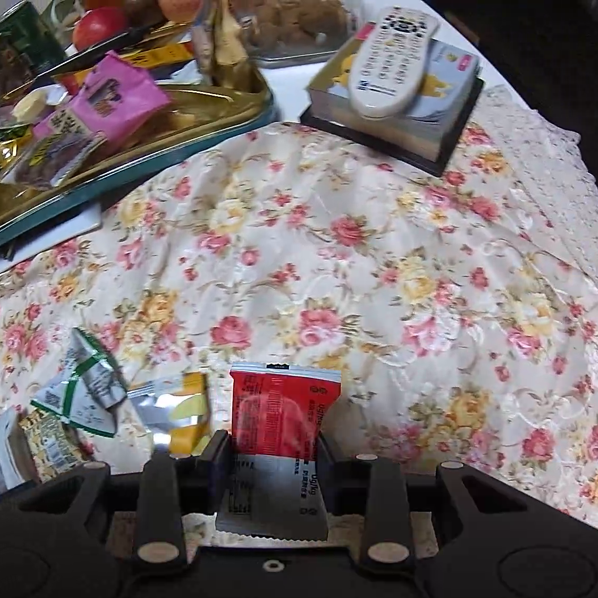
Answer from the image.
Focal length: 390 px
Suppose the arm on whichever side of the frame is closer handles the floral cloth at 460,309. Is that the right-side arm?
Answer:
yes
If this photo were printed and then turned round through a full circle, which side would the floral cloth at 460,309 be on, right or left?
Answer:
right
